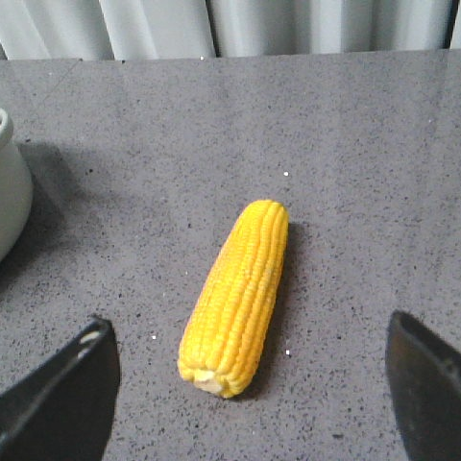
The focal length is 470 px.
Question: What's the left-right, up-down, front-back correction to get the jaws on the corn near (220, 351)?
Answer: It needs 0.015m to the left, 0.098m down and 0.134m forward.

